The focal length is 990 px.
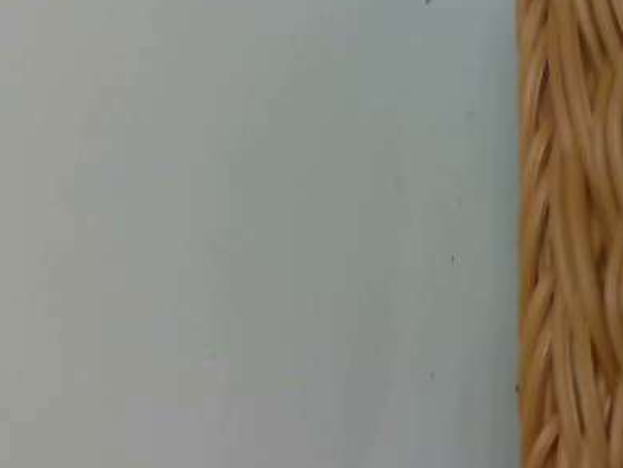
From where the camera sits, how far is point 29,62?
0.772 feet

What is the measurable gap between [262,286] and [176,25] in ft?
0.228

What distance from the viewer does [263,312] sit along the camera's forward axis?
0.256 meters

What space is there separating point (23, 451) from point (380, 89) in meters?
0.136

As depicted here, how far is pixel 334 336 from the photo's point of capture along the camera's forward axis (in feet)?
0.873

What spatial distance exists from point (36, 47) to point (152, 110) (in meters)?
0.030

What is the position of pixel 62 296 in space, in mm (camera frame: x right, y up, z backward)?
(-57, -14, -232)

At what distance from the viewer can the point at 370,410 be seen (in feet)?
0.883

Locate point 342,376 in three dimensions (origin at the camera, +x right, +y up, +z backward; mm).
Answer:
(8, -39, -266)

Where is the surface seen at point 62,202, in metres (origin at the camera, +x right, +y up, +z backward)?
(-0.057, 0.007, -0.235)

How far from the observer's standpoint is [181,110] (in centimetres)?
25.2

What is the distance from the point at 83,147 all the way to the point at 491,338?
134mm

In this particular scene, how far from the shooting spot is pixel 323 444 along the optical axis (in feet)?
0.853

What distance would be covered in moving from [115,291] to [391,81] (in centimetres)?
10.3

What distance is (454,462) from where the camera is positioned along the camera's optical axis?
0.285 metres

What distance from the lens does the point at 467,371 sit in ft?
0.954

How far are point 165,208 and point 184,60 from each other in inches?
1.52

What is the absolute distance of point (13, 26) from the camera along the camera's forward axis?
0.770 ft
